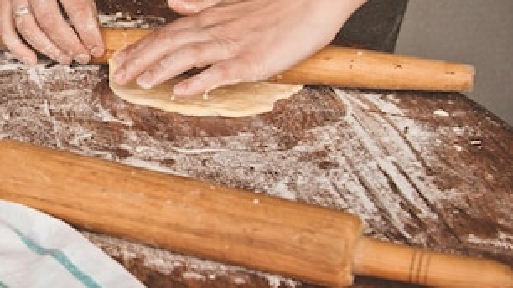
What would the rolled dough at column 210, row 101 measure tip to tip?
140 mm
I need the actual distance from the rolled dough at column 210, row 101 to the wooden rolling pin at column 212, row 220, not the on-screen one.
208 mm
